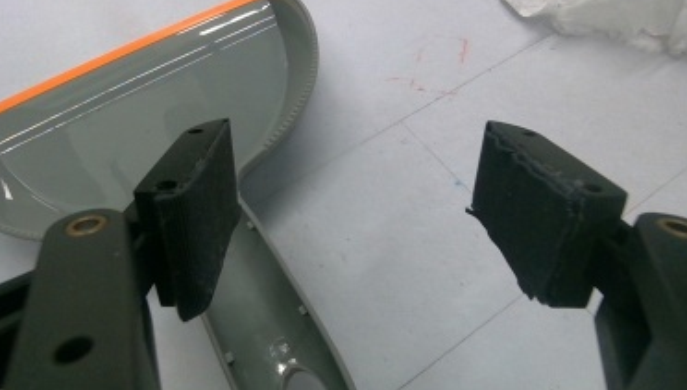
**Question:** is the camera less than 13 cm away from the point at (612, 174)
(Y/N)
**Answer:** N

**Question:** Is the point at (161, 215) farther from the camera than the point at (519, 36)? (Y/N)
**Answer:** N

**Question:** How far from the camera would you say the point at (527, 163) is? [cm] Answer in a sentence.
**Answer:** The distance between the lens and the point at (527, 163) is 8.8 cm.

